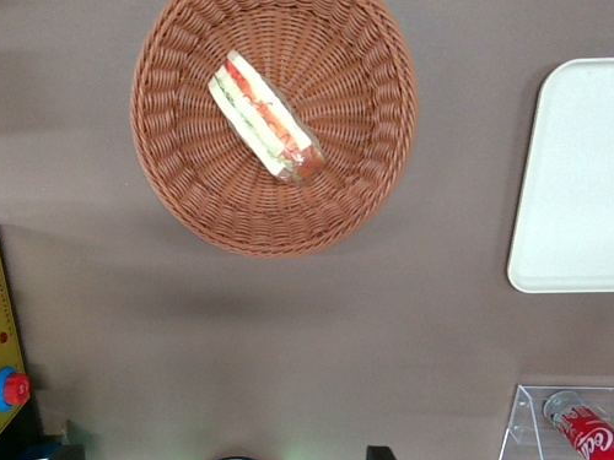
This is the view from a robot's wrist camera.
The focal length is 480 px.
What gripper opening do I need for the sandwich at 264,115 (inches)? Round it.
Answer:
2
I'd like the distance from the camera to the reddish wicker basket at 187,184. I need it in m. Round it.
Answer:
0.55
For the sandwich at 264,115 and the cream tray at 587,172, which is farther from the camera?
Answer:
cream tray
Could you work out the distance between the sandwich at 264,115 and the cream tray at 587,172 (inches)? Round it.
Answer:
15
